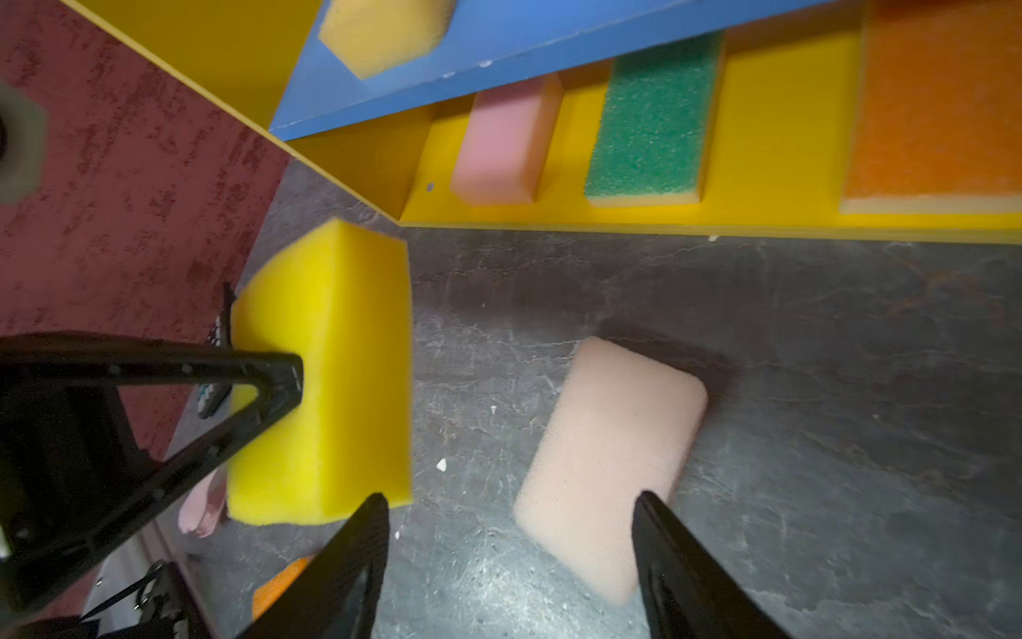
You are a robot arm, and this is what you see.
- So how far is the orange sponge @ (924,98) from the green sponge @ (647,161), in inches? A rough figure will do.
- Roughly 5 in
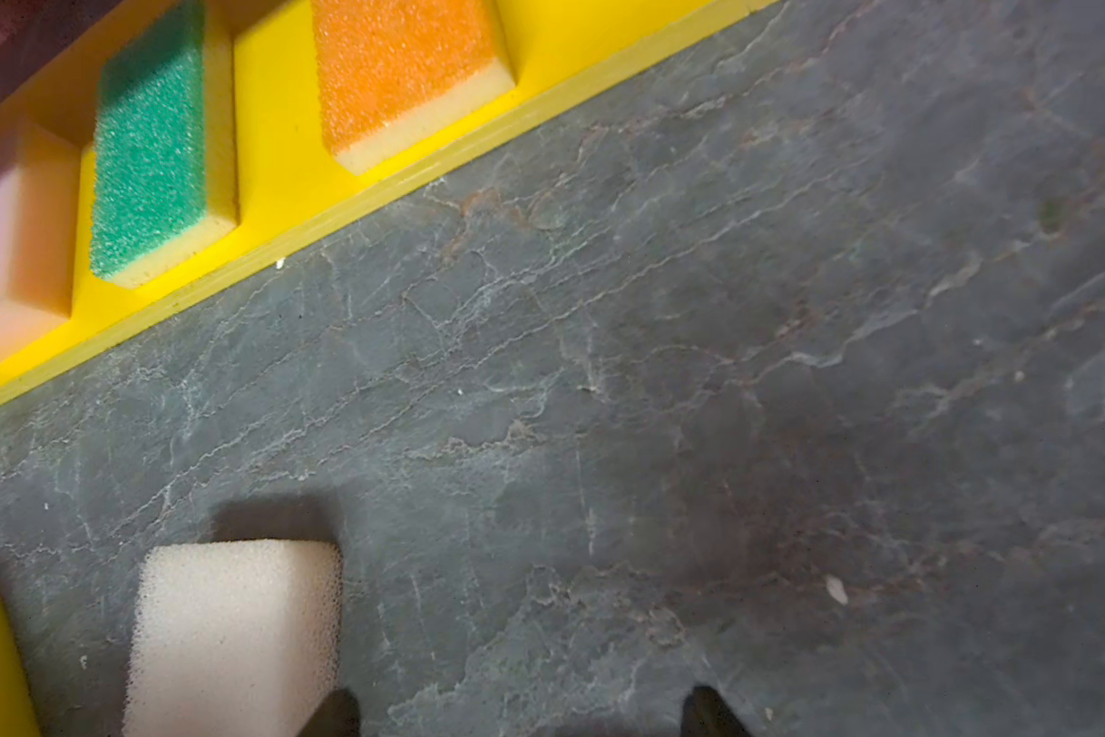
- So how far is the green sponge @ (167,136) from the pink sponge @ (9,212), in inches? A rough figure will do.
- Roughly 4 in
